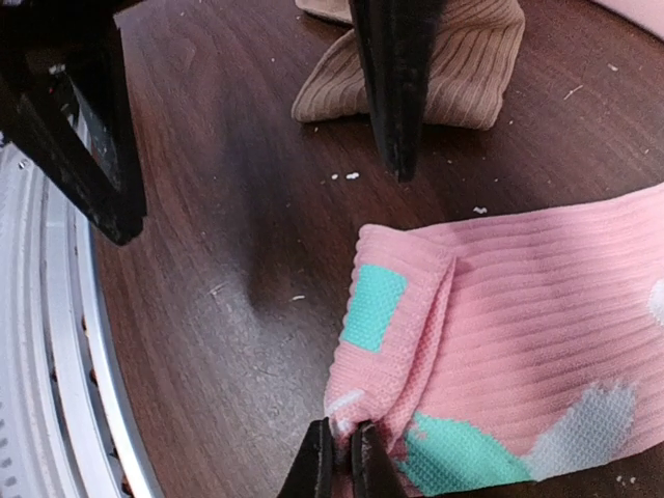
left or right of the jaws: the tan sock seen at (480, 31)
Hmm, right.
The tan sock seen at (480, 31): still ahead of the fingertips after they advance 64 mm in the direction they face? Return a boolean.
True
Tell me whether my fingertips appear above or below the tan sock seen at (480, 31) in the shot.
The fingertips appear below the tan sock seen at (480, 31) in the shot.
